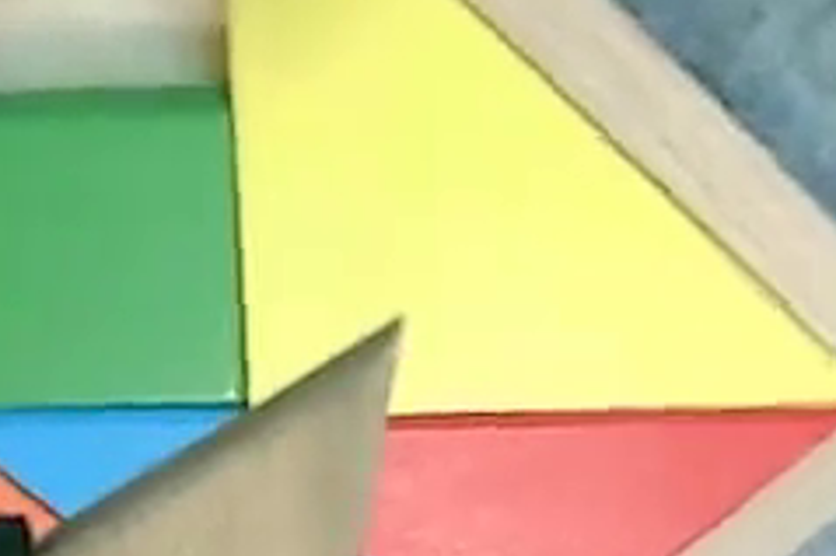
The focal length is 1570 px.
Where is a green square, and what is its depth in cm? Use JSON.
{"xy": [64, 208], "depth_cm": 16.8}
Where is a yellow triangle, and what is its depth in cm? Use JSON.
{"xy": [421, 183], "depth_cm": 16.5}
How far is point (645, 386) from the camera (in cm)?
17.4
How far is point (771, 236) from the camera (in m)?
0.166
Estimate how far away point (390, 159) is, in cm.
16.4
